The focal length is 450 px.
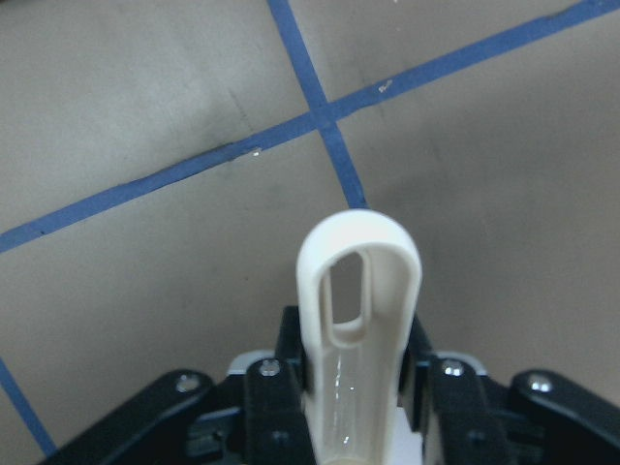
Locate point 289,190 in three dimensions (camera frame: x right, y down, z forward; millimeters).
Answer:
(-14, -22, 246)

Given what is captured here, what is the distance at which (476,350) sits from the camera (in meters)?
0.261

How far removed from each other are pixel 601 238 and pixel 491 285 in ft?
0.214

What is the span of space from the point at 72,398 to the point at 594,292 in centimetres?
31.2

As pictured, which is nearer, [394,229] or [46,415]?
[394,229]

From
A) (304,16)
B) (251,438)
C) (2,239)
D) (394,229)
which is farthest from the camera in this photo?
(2,239)

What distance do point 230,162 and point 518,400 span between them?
0.186m

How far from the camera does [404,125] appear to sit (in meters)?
0.237

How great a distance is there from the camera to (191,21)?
0.232 meters

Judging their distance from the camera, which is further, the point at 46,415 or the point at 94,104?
the point at 46,415

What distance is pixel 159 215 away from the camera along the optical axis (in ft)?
0.822

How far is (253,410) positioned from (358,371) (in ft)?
0.227

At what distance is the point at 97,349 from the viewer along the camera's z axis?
262 mm

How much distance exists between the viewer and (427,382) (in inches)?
4.28

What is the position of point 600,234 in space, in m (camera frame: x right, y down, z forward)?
(0.159, 0.002, 0.249)

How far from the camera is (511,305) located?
0.256 meters

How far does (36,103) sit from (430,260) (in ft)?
0.759

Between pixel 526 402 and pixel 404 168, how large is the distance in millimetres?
158

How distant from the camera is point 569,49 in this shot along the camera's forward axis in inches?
9.05

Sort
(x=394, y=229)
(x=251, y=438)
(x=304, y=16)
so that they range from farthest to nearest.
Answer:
(x=304, y=16) → (x=394, y=229) → (x=251, y=438)

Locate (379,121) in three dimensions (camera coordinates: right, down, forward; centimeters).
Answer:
(3.4, -5.8, 23.8)

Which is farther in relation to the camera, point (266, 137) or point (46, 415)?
point (46, 415)

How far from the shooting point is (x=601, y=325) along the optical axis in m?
0.259
